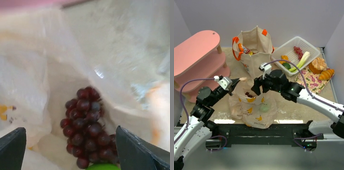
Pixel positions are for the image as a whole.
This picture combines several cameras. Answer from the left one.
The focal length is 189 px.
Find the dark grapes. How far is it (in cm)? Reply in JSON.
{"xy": [85, 126], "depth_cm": 28.5}
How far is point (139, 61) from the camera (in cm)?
35.0
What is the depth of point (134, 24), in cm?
36.6
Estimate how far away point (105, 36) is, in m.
0.380
